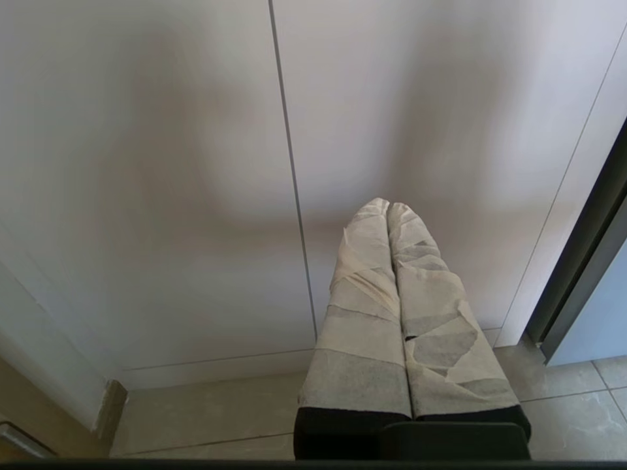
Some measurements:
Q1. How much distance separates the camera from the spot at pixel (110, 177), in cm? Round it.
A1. 60 cm.

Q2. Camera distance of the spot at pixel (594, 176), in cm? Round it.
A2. 69 cm.

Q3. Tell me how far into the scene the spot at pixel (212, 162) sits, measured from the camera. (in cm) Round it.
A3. 60 cm.

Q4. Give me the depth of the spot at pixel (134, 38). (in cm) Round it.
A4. 48 cm.

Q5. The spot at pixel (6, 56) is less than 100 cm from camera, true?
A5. Yep.

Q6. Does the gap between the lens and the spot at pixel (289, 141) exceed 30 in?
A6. Nope.

